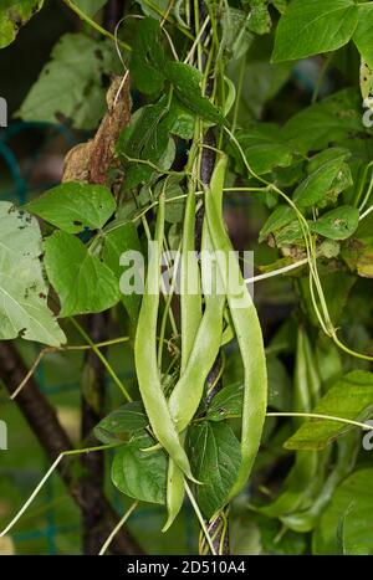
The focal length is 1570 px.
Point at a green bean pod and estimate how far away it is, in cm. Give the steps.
Position in the image: (188, 340)
Opposite edges: (165, 529), (193, 189)
Apparent size = sqrt((193 - 165)**2 + (529 - 189)**2) = 341 px
True size ~ 20.1 cm
Depth = focal length * true size / apparent size = 1570 * 20.1 / 341 = 92.5 cm
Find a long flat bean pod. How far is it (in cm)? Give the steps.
Position in the image: (243, 333)
Opposite edges: (220, 157), (240, 489)
Apparent size = sqrt((240 - 220)**2 + (489 - 157)**2) = 333 px
True size ~ 19.5 cm
Depth = focal length * true size / apparent size = 1570 * 19.5 / 333 = 91.9 cm
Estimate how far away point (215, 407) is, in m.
0.947
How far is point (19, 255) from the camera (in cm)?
95.8
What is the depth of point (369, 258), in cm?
104.6
